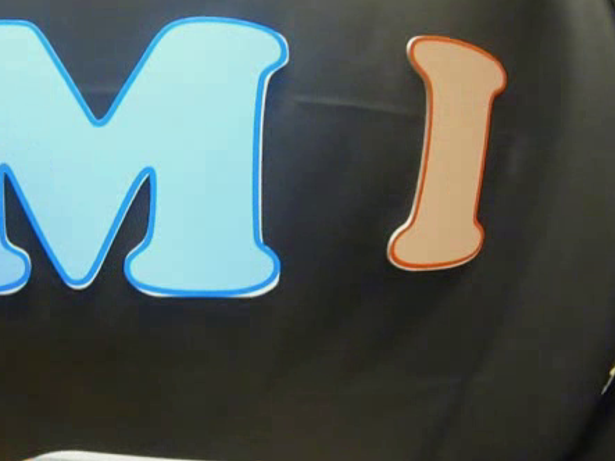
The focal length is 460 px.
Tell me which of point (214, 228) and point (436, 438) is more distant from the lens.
point (436, 438)
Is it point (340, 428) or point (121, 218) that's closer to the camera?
point (121, 218)
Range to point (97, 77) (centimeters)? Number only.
34.8
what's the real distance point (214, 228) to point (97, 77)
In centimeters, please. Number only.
19.1
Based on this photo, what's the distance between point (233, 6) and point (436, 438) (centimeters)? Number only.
66.3
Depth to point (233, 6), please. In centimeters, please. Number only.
38.2
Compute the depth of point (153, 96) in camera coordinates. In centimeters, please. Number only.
35.7
